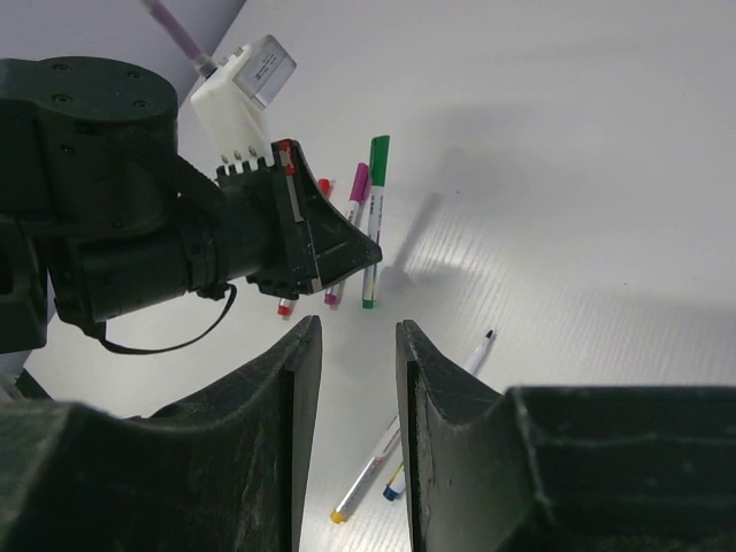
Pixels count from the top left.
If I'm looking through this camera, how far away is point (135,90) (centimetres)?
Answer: 18.6
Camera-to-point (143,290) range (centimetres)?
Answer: 22.8
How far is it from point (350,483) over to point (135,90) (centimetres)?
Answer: 28.0
